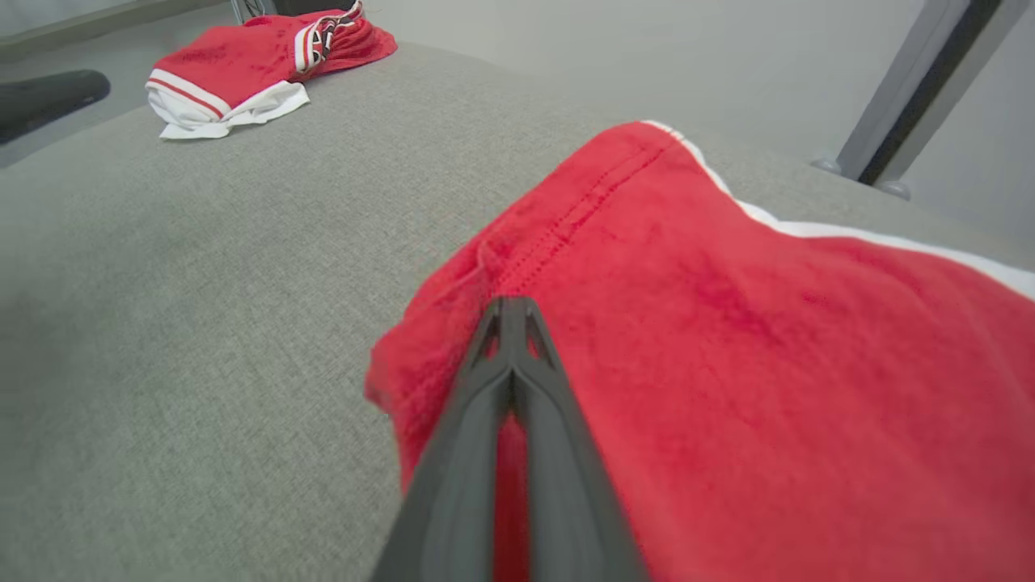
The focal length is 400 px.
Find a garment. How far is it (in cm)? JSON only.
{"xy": [224, 83], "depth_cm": 30.0}
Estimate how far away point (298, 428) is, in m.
0.133
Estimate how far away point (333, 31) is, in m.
0.362
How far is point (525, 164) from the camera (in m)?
0.239
